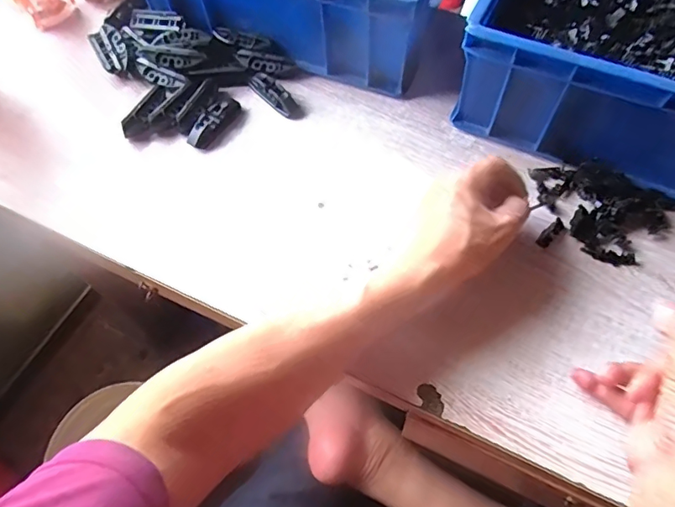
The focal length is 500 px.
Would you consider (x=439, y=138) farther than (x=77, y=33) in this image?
No

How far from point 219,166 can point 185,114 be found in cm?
6.5

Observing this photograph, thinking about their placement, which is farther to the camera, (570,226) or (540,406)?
(570,226)

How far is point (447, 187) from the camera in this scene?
0.412 meters

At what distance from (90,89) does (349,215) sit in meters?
0.349

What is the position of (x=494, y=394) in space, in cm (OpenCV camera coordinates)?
(12.9, 11.6, 40.9)

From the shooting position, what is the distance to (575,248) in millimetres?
462

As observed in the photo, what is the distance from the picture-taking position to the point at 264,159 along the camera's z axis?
0.521 m

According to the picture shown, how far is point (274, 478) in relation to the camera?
0.562 m

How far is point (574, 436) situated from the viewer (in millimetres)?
387

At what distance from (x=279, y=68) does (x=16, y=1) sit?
12.65 inches

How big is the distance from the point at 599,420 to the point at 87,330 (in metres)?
1.203

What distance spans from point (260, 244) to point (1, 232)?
0.877 meters

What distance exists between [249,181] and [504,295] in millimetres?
274

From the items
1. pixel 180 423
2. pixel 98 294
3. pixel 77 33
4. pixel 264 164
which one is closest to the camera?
pixel 180 423

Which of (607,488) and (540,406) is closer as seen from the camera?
(607,488)

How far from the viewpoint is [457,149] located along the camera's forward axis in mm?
522

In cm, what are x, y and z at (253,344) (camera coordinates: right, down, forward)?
(-5.9, 6.4, 34.9)

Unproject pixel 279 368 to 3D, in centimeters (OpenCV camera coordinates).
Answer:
(-4.0, 7.9, 34.5)

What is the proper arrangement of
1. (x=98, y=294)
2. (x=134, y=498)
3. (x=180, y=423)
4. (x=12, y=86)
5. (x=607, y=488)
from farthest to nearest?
(x=98, y=294), (x=12, y=86), (x=607, y=488), (x=180, y=423), (x=134, y=498)

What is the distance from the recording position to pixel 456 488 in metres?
0.545

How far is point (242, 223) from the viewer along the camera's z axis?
1.657ft

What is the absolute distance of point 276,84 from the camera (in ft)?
1.814
